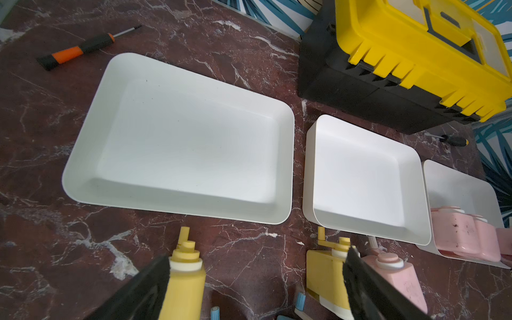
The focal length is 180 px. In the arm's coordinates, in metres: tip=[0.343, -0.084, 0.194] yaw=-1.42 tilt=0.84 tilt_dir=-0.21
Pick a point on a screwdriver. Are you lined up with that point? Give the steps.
Screwdriver: pixel (105, 39)
Where the gripper would land if lowered straight down: (209, 235)
Gap right in the picture ≈ -0.169 m
Gap up in the picture ≈ 0.259 m
Picture right, in the arm's axes = (cos(yaw), sin(yaw)) = (cos(-1.42), sin(-1.42)) = (0.150, -0.989)
Picture up, in the arm's axes = (-sin(yaw), cos(yaw)) = (0.989, 0.150)
Move = gap right × picture right + gap up × picture up = -0.169 × (0.150, -0.989) + 0.259 × (0.989, 0.150) = (0.231, 0.206) m
Target = tip + move = (0.343, -0.084) + (0.231, 0.206) = (0.574, 0.122) m
Length of the move = √(0.231² + 0.206²) = 0.310 m
Lined up (within 0.02 m)? 0.310 ≥ 0.02, so no
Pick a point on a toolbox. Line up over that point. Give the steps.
Toolbox: pixel (408, 63)
Where the gripper would land if lowered straight down: (209, 235)
Gap right in the picture ≈ 0.238 m
Gap up in the picture ≈ 0.217 m
Picture right, in the arm's axes = (cos(yaw), sin(yaw)) = (cos(-1.42), sin(-1.42)) = (0.150, -0.989)
Picture up, in the arm's axes = (-sin(yaw), cos(yaw)) = (0.989, 0.150)
Move = gap right × picture right + gap up × picture up = 0.238 × (0.150, -0.989) + 0.217 × (0.989, 0.150) = (0.250, -0.203) m
Target = tip + move = (0.343, -0.084) + (0.250, -0.203) = (0.593, -0.287) m
Length of the move = √(0.250² + (-0.203)²) = 0.322 m
Lined up already (within 0.02 m)? 0.322 ≥ 0.02, so no
